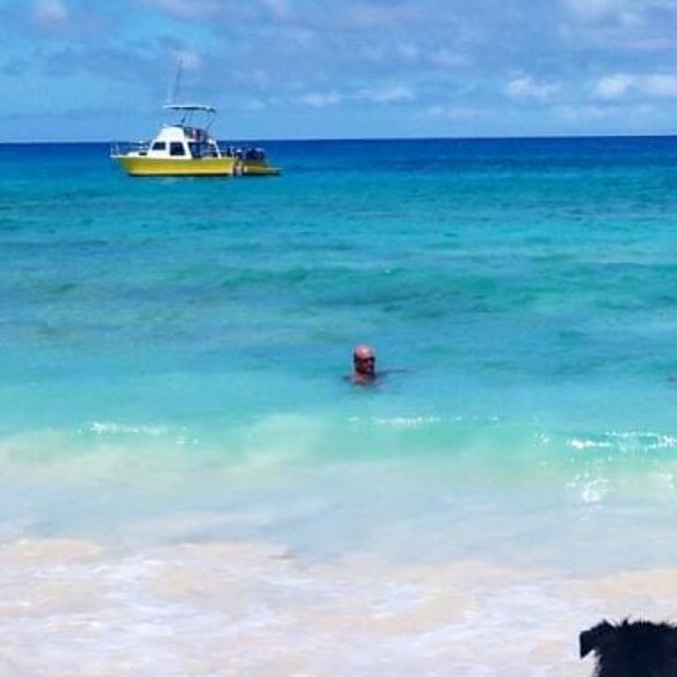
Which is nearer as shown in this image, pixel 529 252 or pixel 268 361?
pixel 268 361

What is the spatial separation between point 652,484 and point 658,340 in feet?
27.7

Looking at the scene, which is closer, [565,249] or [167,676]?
[167,676]

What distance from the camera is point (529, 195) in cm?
5887

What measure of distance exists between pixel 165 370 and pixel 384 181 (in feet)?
194

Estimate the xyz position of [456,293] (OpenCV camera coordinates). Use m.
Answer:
(2.00, -0.75, 25.62)

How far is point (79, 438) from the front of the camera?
46.7ft

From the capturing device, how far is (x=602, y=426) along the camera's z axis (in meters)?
14.5

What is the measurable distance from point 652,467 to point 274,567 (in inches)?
163

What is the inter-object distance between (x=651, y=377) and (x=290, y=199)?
39944 mm

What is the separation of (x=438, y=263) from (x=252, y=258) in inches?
163

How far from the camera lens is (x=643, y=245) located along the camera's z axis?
3425cm

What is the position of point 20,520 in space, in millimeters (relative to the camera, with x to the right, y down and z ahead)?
(-2412, 1382, 11326)

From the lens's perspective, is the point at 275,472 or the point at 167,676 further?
the point at 275,472

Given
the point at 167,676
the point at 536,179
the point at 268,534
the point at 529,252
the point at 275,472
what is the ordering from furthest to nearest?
the point at 536,179
the point at 529,252
the point at 275,472
the point at 268,534
the point at 167,676

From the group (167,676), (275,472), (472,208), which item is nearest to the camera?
(167,676)

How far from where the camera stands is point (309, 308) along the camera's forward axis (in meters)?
24.2

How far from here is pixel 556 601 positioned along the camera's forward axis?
30.2ft

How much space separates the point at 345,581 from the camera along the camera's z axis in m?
9.69

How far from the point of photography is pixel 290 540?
10718 mm

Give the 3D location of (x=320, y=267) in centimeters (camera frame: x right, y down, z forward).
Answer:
(-36, -143, 3035)

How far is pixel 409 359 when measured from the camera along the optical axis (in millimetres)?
18961

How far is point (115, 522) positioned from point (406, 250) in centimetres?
2330
